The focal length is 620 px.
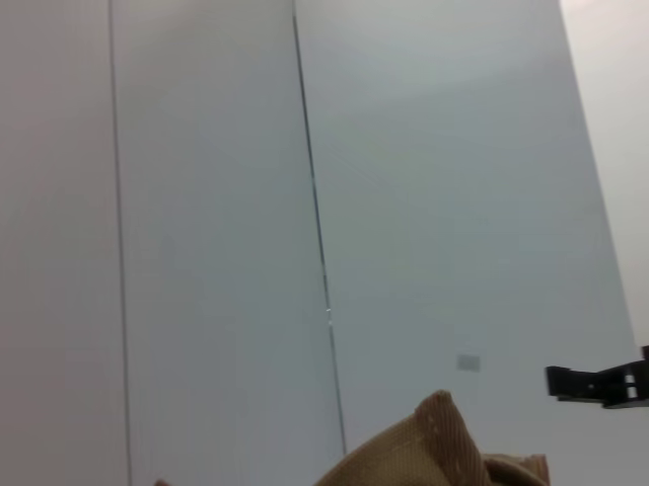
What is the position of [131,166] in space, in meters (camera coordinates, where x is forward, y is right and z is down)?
(0.645, -0.194, -0.083)

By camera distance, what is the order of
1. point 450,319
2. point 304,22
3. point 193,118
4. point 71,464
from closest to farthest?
point 71,464
point 193,118
point 450,319
point 304,22

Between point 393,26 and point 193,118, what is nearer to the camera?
point 193,118

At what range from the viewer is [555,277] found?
822 mm

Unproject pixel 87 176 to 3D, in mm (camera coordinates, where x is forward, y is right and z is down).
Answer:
(587, -217, -66)

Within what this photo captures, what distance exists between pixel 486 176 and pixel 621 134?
133.0 cm

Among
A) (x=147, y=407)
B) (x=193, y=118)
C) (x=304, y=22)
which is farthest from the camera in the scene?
(x=304, y=22)

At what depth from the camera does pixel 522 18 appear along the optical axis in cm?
88.7

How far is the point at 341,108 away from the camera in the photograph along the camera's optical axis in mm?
999

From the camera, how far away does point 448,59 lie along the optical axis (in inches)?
36.52

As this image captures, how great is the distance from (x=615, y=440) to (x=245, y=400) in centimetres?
45.5

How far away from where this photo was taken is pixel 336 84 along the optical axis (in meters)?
1.01

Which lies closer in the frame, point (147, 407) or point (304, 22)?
point (147, 407)

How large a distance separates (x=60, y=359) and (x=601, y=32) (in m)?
2.06

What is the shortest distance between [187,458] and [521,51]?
69.4 centimetres

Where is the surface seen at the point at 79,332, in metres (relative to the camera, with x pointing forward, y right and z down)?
(0.538, -0.206, 0.075)

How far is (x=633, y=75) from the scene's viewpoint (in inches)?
77.52

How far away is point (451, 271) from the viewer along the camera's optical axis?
883 millimetres

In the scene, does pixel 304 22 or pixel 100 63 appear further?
pixel 304 22

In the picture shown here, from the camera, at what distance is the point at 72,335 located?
530 mm

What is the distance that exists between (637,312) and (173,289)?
1.32 m

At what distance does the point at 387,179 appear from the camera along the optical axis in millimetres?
946

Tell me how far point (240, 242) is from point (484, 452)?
426mm
